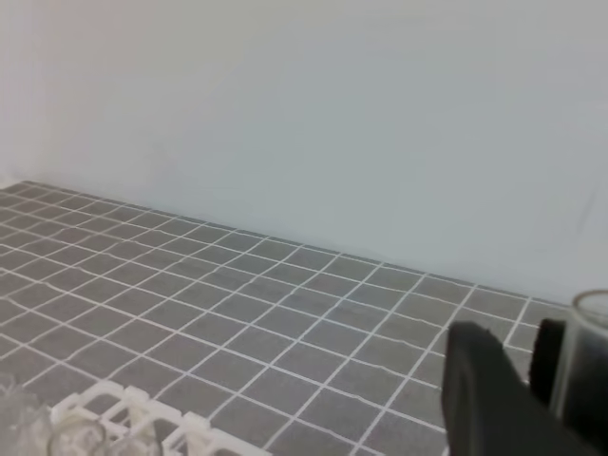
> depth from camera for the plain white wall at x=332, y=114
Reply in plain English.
The plain white wall at x=332, y=114 appears at a camera distance of 22.3 in.
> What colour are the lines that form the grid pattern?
Whitish, pale grey
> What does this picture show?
It shows a grey, grid-lined surface in front of a pale wall, with a white rack-like object at the lower left and blurry dark shapes at the lower right.
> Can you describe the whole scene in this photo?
A grey surface marked with a grid of pale lines stretches back to a plain, light-coloured wall. In the lower left there is a white rack-like object with openings, next to some clear, rounded items. Dark, blurry shapes and a pale rounded object stand close to the camera on the right.
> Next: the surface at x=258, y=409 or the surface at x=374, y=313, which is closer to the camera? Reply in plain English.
Of the two, the surface at x=258, y=409 and the surface at x=374, y=313, the one nearest the camera is the surface at x=258, y=409.
